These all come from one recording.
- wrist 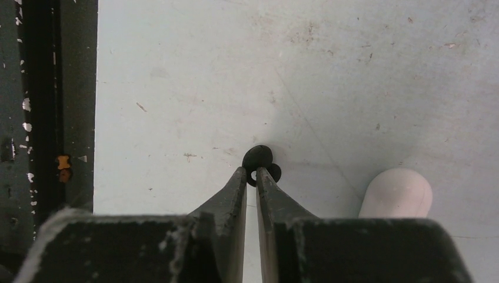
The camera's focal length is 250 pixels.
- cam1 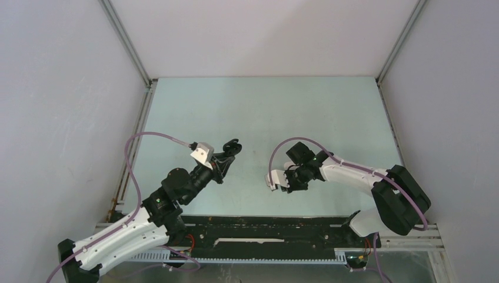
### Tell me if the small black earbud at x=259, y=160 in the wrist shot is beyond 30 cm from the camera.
no

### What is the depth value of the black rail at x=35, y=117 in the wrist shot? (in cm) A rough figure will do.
approx. 14 cm

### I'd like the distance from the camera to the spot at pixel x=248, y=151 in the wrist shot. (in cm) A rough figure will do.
approx. 16 cm

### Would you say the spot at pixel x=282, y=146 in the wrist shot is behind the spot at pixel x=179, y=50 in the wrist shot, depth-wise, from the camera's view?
yes

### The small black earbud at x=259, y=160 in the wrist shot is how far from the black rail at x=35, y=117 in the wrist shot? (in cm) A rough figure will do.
approx. 13 cm

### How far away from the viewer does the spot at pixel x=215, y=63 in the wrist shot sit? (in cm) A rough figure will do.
approx. 14 cm

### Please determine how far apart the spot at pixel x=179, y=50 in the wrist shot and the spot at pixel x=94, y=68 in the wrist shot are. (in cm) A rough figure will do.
approx. 6 cm

